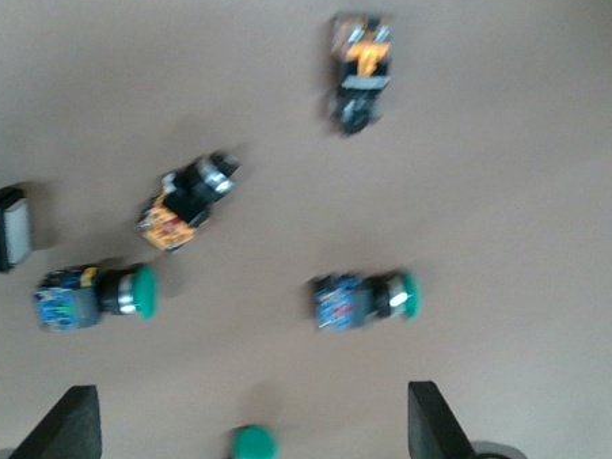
Q: depth of pixel 586,129
A: About 40 centimeters
Q: Of pixel 604,370 and pixel 228,14, which has the smaller depth?
A: Pixel 228,14
Q: Distance from pixel 27,68 to pixel 204,313?
A: About 21 centimeters
Q: Of the two, pixel 124,196 and pixel 573,391, which one is farther back?
A: Pixel 573,391
Q: What's the z-distance of pixel 204,313 from the camera?
A: About 41 centimeters
Q: Along the viewing direction, how far away is pixel 27,68?
A: About 32 centimeters
